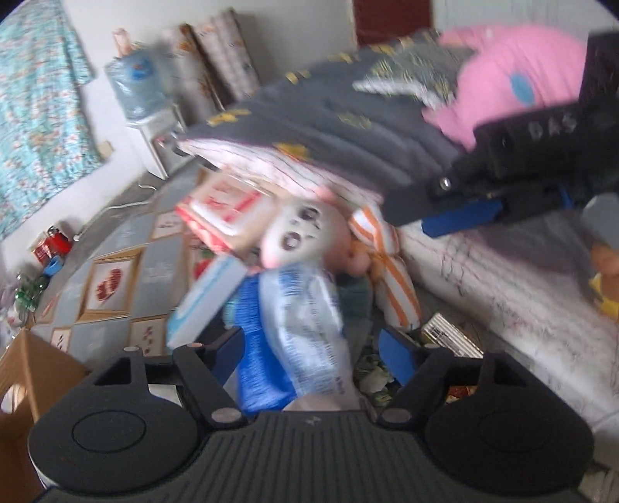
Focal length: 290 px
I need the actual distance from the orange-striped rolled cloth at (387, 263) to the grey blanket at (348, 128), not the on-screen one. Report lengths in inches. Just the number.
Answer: 10.9
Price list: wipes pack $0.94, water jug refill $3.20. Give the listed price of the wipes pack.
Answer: $0.94
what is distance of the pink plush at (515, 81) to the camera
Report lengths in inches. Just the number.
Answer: 10.5
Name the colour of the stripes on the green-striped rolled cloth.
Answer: The stripes are orange, not green.
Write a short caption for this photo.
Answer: A robot gripper hovers near a pile of household items beside a bed.
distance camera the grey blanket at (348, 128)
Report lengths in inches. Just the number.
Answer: 16.9
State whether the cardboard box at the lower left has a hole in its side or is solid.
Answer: It has a hole.
